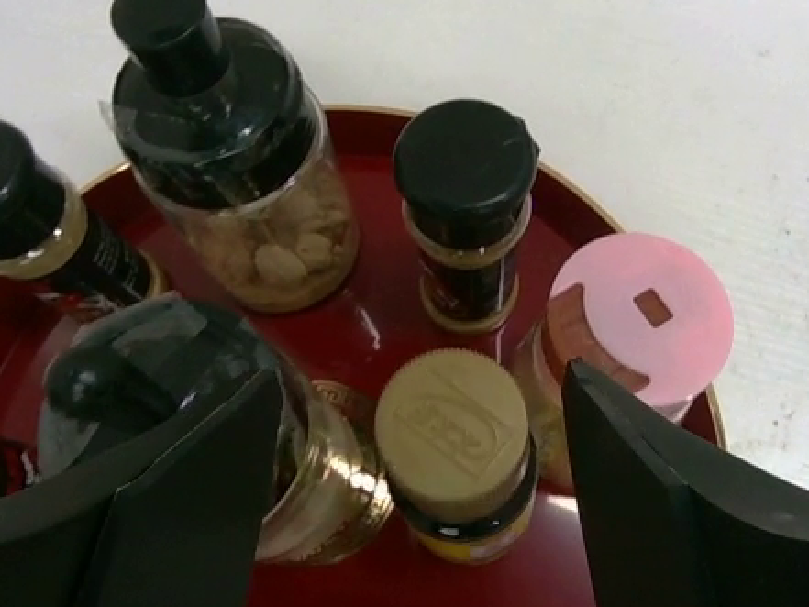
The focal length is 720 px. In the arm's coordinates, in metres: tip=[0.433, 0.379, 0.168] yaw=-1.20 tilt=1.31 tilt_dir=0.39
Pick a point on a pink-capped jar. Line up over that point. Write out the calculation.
Pink-capped jar: at (637, 309)
Where the gripper would land: (419, 382)
Offset right in the image ≈ 0.052 m
Offset up in the image ≈ 0.026 m
Image right, in the arm's axes = (cos(yaw), sin(yaw)) = (cos(-1.20), sin(-1.20)) = (0.362, -0.932)
Image up, in the arm's axes = (-sin(yaw), cos(yaw)) = (0.932, 0.362)
Move = offset right * image right + offset up * image up = 0.052 * (0.362, -0.932) + 0.026 * (0.932, 0.362) = (0.043, -0.039) m
New position = tip + move = (0.433, 0.379) + (0.043, -0.039) = (0.476, 0.340) m
Distance to move = sqrt(0.043^2 + (-0.039)^2) = 0.058 m
Lined up before moving (within 0.02 m)? 0.058 >= 0.02, so no
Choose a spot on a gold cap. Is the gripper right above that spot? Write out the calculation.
Gold cap: at (450, 415)
Where the gripper would land: (419, 382)
Offset right in the image ≈ 0.007 m
Offset up in the image ≈ -0.011 m
Image right, in the arm's axes = (cos(yaw), sin(yaw)) = (cos(-1.20), sin(-1.20)) = (0.362, -0.932)
Image up, in the arm's axes = (-sin(yaw), cos(yaw)) = (0.932, 0.362)
Move = offset right * image right + offset up * image up = 0.007 * (0.362, -0.932) + (-0.011) * (0.932, 0.362) = (-0.008, -0.011) m
New position = tip + move = (0.433, 0.379) + (-0.008, -0.011) = (0.425, 0.368) m
Distance to move = sqrt((-0.008)^2 + (-0.011)^2) = 0.014 m
Lined up (within 0.02 m)? 0.014 < 0.02, so yes
